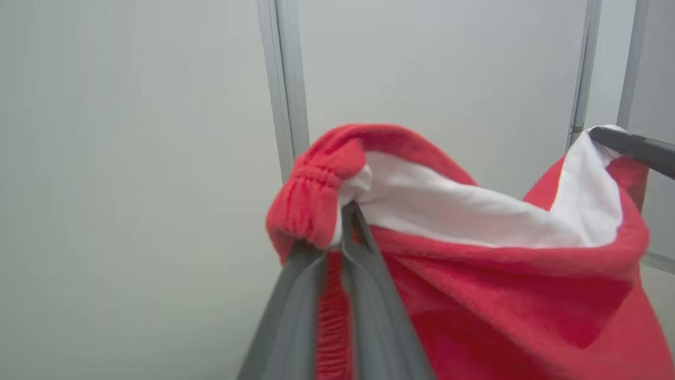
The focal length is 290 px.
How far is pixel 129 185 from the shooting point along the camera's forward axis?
428 millimetres

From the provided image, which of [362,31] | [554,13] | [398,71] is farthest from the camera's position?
[554,13]

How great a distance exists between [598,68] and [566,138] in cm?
22.5

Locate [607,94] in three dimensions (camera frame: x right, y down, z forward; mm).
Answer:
(780, -277, 796)

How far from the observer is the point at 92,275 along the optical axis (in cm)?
43.3

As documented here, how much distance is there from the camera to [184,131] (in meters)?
0.44

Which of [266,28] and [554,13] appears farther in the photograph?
[554,13]

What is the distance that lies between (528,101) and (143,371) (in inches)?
43.13

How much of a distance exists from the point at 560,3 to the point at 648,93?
33.1 cm

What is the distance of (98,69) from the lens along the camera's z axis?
37.7 cm

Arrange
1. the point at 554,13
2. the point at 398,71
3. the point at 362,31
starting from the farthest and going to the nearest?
1. the point at 554,13
2. the point at 398,71
3. the point at 362,31

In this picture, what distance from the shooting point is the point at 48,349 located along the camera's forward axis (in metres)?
0.43

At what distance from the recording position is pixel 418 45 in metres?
0.59

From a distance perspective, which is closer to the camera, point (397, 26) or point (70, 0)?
point (70, 0)

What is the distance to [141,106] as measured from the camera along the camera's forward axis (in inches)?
16.17

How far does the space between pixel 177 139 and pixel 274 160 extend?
0.508 ft

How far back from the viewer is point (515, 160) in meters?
0.84

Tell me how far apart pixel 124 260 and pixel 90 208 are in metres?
0.09

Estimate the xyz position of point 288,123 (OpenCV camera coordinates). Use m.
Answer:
(-0.087, -0.117, 0.515)

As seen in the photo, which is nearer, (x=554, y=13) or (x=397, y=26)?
(x=397, y=26)

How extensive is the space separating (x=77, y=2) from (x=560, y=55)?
1.09 metres

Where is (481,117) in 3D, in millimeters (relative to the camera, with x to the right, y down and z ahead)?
(368, -184, 731)

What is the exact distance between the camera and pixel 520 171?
864 mm
